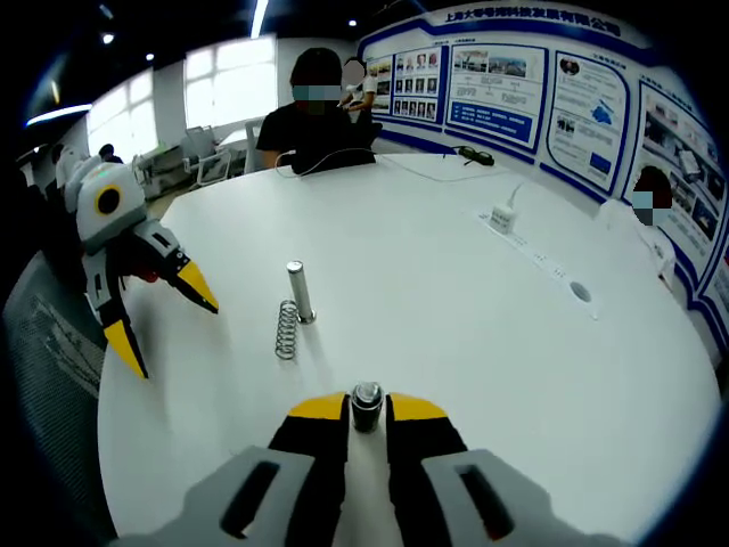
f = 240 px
Which is at less depth: the surface at (444, 199) or the surface at (486, 424)? Tell me briefly.
The surface at (486, 424), I think.
Calculate the distance from the surface at (460, 226) to the surface at (521, 421). Report lengths in mm. Tell me briefly.
Best guess: 288 millimeters.
does the surface at (460, 226) exceed 600 millimeters in distance from the camera
No
